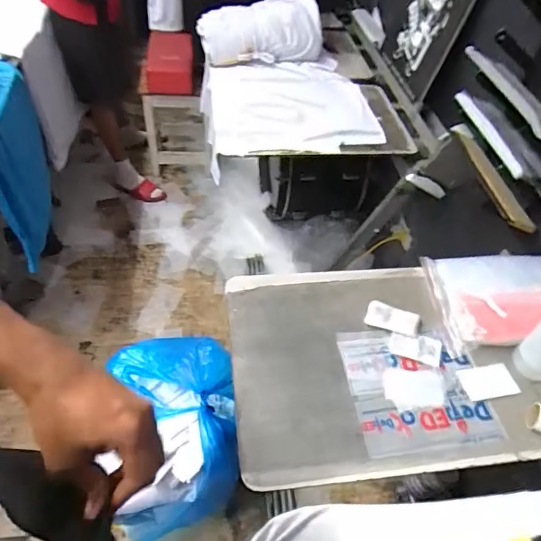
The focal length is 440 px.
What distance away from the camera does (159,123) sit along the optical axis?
241.8 cm

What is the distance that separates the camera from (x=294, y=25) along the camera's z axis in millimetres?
1589

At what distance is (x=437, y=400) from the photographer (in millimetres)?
735

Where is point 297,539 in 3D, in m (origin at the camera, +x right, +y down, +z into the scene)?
(0.035, 0.359, 0.578)

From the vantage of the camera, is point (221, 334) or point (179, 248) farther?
point (179, 248)

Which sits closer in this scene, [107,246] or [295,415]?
[295,415]

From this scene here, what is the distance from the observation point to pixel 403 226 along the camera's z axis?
1784 mm

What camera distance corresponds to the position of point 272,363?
0.744 meters

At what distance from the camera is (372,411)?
2.350ft

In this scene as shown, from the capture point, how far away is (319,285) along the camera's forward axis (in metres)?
0.887

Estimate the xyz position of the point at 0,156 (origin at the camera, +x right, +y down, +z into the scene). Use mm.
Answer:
(-676, -283, 1130)

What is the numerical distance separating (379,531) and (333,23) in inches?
77.19

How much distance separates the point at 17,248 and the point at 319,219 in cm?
128.3

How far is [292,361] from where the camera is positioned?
0.739m

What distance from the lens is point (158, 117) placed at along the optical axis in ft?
7.774

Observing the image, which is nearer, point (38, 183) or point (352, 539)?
point (352, 539)

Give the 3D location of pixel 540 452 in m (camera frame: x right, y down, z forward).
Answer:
(0.426, 0.287, 0.687)

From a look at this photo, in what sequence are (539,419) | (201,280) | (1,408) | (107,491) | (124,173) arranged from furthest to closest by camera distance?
(124,173) → (201,280) → (1,408) → (539,419) → (107,491)

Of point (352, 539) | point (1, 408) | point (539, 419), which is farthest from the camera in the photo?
point (1, 408)

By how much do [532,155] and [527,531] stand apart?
69.0 cm

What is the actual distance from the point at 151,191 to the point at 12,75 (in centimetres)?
102.1

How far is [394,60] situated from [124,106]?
1586mm

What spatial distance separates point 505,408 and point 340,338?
29.7 cm
